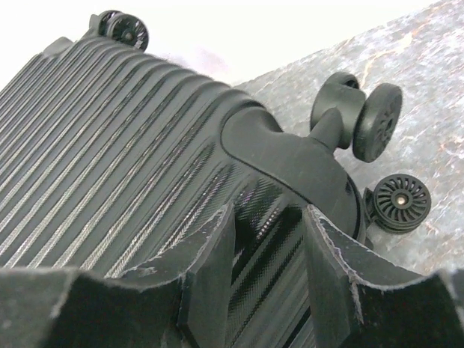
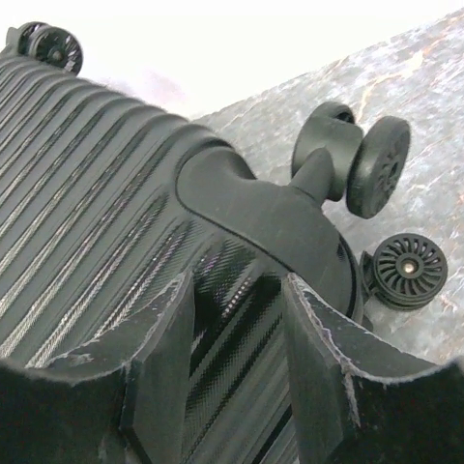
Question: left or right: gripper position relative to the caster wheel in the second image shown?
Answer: right

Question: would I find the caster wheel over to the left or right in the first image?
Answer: left

